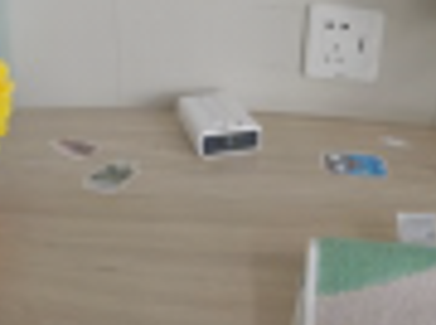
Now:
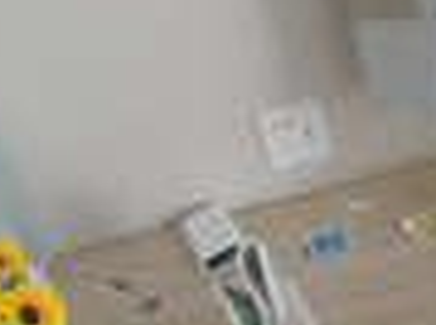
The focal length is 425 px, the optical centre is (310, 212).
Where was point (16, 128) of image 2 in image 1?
out of view
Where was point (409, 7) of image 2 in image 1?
out of view
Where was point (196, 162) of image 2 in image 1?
[222, 37]
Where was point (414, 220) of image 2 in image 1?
out of view
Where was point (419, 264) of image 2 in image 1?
out of view
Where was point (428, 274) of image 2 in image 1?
out of view
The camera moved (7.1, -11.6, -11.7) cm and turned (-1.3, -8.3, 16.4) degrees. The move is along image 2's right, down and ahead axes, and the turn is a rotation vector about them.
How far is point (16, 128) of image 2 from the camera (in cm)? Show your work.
Match in image 1: out of view, so can't triangulate
Estimated depth: about 51.3 cm
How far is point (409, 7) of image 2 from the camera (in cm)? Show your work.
Match in image 1: out of view, so can't triangulate
Estimated depth: about 36.3 cm
